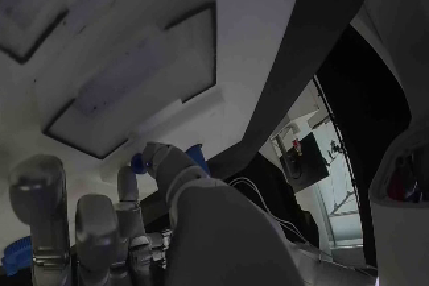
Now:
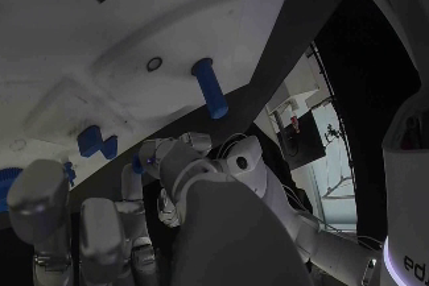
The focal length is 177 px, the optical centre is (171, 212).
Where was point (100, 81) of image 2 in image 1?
[107, 178]
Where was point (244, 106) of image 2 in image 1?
[240, 153]
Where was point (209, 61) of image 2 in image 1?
[198, 146]
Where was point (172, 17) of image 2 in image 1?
[162, 129]
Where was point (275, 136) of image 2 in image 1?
[278, 161]
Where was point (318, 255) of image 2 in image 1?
[319, 284]
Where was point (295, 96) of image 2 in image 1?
[295, 120]
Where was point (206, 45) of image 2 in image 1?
[195, 137]
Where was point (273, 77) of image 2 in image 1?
[265, 129]
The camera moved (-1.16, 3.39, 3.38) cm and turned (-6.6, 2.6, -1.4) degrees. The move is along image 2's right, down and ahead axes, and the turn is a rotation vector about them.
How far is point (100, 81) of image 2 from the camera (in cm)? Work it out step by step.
Match in image 1: (107, 178)
Lens distortion: too large to triangulate
Estimated depth ≈ 10.8 cm
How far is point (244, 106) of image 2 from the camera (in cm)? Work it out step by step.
Match in image 1: (240, 153)
Lens distortion: too large to triangulate
Estimated depth ≈ 31.4 cm
